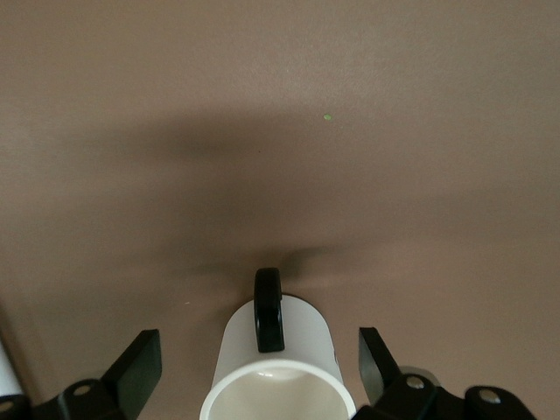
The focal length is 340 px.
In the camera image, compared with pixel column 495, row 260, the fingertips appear lower.
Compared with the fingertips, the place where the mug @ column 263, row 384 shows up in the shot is lower.
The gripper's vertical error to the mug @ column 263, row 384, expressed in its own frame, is 9.9 cm down.
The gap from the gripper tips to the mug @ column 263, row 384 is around 14.7 cm.
